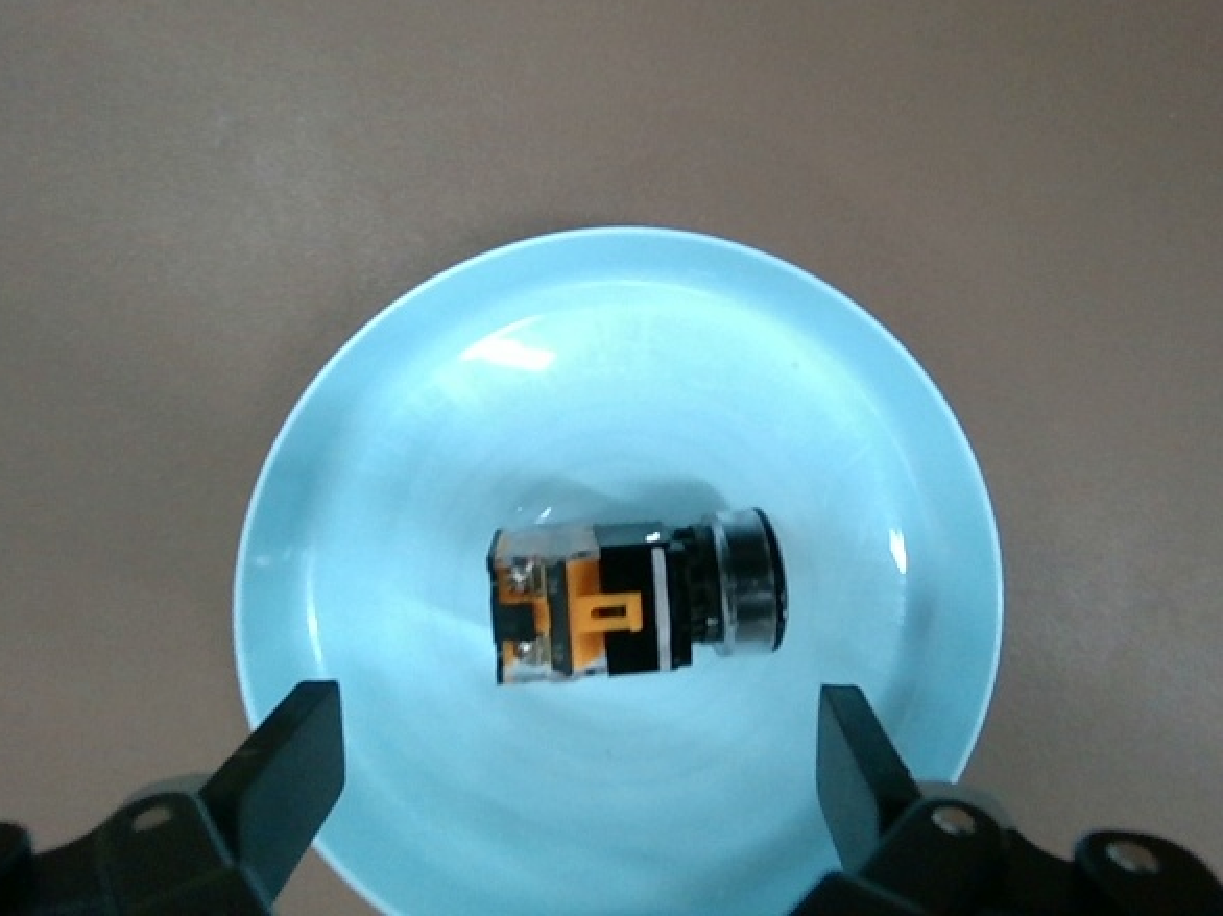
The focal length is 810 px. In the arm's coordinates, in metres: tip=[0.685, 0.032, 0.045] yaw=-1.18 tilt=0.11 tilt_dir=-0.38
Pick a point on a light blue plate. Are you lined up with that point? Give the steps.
Light blue plate: pixel (608, 374)
Going straight down, the gripper lands at: (577, 663)
Offset right in the picture ≈ 0.009 m
Offset up in the picture ≈ 0.074 m
Picture right, in the arm's axes = (cos(yaw), sin(yaw)) = (cos(-1.18), sin(-1.18)) = (0.381, -0.925)
Picture up, in the arm's axes = (-sin(yaw), cos(yaw)) = (0.925, 0.381)
Move = offset right * picture right + offset up * picture up = 0.009 * (0.381, -0.925) + 0.074 * (0.925, 0.381) = (0.072, 0.020) m
Goal = tip + move = (0.685, 0.032) + (0.072, 0.020) = (0.757, 0.052) m
Distance to move = sqrt(0.072^2 + 0.020^2) = 0.075 m
Lined up (within 0.02 m)? 0.075 >= 0.02, so no
